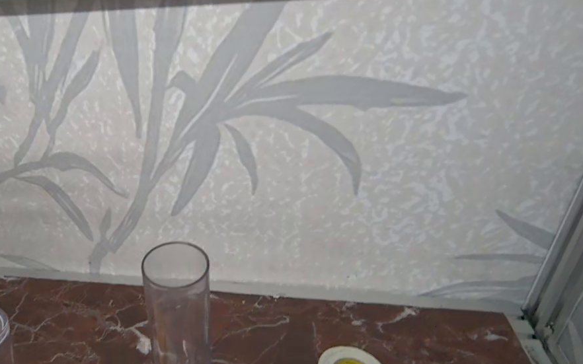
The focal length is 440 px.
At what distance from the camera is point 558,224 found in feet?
2.092

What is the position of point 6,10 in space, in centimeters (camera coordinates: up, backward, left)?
(19.1, -46.6, 33.0)

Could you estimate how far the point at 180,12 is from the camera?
1.608 ft

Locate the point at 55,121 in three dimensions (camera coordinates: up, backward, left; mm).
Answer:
(77, -533, 307)

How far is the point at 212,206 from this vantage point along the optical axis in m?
0.605

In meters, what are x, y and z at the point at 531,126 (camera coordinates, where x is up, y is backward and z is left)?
(0.052, -0.579, -0.244)

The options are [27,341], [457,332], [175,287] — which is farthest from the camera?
[457,332]

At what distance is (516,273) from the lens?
0.669 meters

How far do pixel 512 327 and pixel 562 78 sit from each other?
279 mm

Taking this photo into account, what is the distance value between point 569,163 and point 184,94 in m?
0.434

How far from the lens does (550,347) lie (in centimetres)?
65.3

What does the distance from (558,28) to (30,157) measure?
0.612 m

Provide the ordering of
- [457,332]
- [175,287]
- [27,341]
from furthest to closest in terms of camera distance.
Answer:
[457,332], [27,341], [175,287]

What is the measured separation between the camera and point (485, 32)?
52.9 cm

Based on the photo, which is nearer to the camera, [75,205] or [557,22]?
[557,22]

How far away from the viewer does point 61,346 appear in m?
0.499

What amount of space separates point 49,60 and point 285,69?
0.932 feet

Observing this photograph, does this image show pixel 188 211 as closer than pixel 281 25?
No

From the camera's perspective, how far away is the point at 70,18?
0.478m

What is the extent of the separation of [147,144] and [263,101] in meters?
0.155

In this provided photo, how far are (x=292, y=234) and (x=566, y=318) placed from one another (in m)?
0.340

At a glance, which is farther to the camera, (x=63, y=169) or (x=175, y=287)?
(x=63, y=169)

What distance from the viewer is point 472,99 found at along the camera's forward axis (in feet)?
1.842
